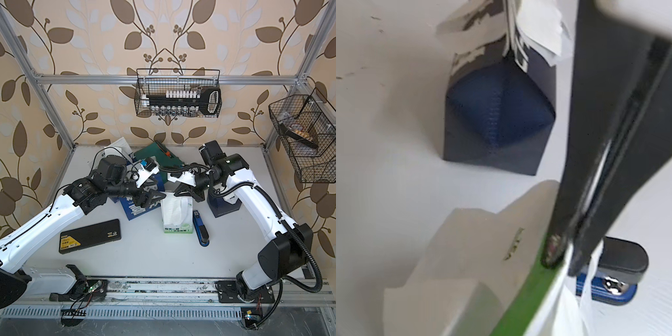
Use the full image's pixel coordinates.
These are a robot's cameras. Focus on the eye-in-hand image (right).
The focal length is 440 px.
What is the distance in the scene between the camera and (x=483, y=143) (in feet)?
1.362

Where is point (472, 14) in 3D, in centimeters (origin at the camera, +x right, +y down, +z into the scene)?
(-2.7, -12.6, 37.7)

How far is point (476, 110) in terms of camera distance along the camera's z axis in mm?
374

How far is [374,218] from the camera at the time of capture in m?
0.417

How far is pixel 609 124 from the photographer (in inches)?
4.71

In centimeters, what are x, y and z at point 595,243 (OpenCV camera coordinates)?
(2.9, 2.2, 14.1)

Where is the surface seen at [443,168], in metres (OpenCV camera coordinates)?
(-0.063, 0.001, 0.453)

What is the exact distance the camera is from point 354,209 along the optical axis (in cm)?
41.8

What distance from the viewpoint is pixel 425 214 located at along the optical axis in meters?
0.426

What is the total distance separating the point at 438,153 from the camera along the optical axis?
1.510 feet

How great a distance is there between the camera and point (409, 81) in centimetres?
50.2

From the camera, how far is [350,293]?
382 millimetres
